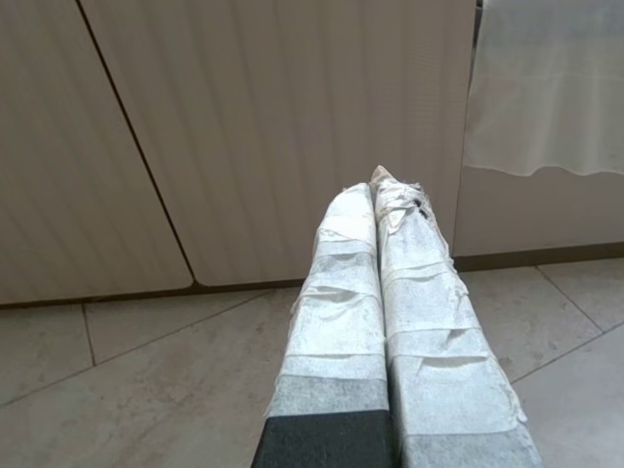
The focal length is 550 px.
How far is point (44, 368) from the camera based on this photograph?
88.0 centimetres

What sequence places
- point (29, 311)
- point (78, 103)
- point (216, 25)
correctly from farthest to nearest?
point (29, 311) > point (78, 103) > point (216, 25)

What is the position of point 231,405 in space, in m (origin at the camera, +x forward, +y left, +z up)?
(0.796, 0.116, -0.248)

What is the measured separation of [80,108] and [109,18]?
0.427 feet

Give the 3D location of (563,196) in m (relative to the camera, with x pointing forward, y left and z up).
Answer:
(0.773, -0.365, 0.054)

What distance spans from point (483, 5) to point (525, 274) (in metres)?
0.458

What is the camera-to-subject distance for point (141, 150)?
69.5cm

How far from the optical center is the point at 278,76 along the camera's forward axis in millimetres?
621

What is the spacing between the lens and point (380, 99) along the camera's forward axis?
0.645 metres

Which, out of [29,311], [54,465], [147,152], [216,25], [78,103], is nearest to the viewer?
[216,25]

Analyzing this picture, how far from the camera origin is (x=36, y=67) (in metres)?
0.608

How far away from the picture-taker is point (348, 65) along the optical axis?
0.614 meters

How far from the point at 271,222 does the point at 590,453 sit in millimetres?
519

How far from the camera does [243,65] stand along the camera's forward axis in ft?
1.998

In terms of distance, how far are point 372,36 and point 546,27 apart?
194 mm

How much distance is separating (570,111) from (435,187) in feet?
0.638

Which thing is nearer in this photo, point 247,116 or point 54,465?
point 247,116

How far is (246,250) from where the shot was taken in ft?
2.738

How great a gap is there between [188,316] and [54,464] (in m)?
0.281

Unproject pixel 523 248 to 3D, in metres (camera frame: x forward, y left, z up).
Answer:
(0.856, -0.338, -0.022)

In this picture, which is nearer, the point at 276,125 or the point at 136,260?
the point at 276,125

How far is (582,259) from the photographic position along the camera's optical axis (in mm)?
875

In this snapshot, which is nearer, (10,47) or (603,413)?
(10,47)
